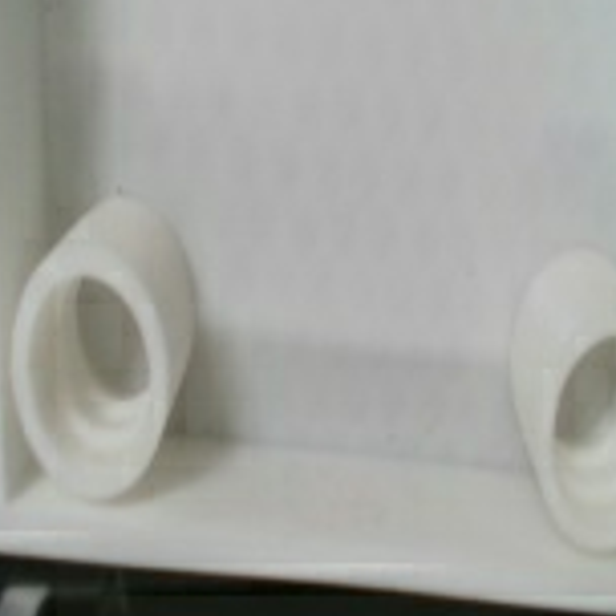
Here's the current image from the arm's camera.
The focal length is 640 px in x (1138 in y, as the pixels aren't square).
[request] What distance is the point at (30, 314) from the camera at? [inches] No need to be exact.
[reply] 5 in
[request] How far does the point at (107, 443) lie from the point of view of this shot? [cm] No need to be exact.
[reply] 15 cm
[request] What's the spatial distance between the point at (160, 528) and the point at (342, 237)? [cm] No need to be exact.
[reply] 6 cm
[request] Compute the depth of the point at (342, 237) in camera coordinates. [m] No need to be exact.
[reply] 0.16 m
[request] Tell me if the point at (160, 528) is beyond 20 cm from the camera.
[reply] no
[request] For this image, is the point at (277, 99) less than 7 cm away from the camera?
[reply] no
